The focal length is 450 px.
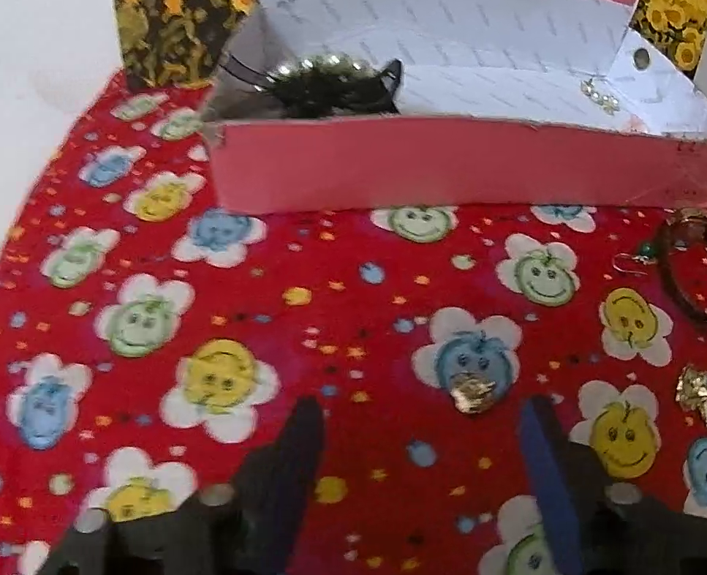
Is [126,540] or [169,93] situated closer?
[126,540]

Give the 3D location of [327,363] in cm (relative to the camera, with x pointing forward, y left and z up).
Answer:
(15.0, 0.9, -2.6)

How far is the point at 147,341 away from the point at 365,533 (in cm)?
10.3

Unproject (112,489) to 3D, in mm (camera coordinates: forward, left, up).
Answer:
(121, 81, -64)

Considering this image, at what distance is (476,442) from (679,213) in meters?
0.151

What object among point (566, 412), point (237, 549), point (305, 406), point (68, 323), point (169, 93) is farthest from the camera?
point (169, 93)

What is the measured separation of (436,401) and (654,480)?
0.266ft

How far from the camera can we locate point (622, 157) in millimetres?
169

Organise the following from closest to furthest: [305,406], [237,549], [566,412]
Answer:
[237,549] → [305,406] → [566,412]

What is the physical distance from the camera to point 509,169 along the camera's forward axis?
0.582 feet

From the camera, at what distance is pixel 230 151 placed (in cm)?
16.7

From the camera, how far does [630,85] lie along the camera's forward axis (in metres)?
0.270

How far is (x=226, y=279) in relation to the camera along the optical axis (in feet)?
0.567

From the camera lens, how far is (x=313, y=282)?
0.171 m

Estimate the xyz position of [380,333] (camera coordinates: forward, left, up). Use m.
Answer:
(0.157, -0.009, -0.016)

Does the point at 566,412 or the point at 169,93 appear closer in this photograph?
the point at 566,412

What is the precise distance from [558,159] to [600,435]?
0.115 metres

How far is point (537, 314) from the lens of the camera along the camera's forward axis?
0.524 ft

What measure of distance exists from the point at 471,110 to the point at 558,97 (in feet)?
0.252

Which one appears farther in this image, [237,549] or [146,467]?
[146,467]

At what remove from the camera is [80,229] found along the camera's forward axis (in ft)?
0.639

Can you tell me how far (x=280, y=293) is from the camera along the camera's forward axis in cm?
16.8

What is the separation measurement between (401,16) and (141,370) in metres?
0.267
